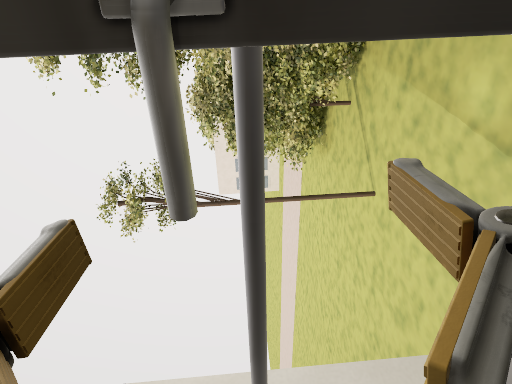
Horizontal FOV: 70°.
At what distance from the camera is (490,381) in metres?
0.072

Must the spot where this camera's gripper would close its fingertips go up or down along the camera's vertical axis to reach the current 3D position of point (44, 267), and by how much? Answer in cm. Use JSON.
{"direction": "down", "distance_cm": 2.0}

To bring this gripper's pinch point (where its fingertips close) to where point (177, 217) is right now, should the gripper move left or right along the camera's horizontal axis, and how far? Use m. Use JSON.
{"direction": "left", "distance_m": 0.037}

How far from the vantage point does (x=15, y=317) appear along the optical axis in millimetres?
122

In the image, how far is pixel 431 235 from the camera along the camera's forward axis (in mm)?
133

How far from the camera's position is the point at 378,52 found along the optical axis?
1115.9cm

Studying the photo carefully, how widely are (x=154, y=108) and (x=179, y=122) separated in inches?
0.57

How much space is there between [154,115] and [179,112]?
0.013 m

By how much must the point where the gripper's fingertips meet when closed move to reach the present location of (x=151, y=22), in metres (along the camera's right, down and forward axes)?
(-0.036, -0.085, -0.010)

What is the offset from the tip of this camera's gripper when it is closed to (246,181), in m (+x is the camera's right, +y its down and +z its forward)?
(-0.001, -0.023, 0.279)

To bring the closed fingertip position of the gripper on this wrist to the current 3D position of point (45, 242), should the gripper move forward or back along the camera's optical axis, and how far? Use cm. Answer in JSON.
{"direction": "back", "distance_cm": 2.3}

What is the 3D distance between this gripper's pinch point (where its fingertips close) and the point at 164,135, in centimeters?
5.8

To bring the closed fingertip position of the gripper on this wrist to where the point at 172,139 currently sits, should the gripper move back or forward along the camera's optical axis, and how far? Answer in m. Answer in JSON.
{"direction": "forward", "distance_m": 0.021}

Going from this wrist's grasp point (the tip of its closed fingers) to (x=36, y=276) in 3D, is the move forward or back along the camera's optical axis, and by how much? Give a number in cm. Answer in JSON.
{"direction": "back", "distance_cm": 3.6}

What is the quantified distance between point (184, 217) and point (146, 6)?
11.5 centimetres

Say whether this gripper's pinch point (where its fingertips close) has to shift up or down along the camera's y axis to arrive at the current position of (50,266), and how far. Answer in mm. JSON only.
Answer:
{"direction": "down", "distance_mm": 20}

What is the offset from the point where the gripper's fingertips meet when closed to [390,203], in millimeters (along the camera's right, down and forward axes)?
(72, -4, -3)

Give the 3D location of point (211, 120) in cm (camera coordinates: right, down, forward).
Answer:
(-163.9, -263.3, 1347.6)

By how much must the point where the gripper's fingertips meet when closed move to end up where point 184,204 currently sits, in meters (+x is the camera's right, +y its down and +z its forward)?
(-0.032, -0.002, 0.046)

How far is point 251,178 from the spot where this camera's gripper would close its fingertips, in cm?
27.6
